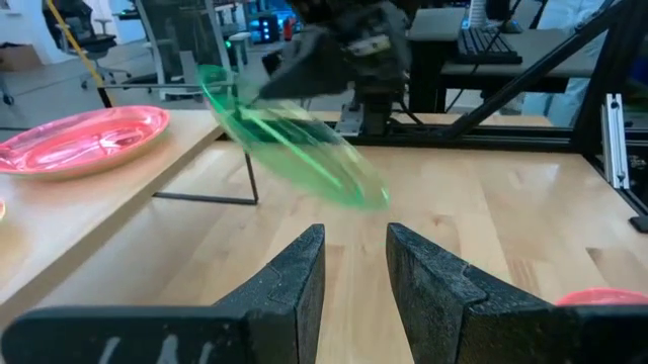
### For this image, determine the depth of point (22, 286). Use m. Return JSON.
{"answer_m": 0.192}

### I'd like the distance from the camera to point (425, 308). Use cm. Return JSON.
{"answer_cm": 7.4}

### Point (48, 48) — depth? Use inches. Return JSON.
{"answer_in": 178.8}

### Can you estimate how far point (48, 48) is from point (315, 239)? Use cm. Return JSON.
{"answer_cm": 622.2}

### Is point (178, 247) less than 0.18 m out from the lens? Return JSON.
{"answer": false}

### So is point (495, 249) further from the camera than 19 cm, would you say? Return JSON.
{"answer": true}

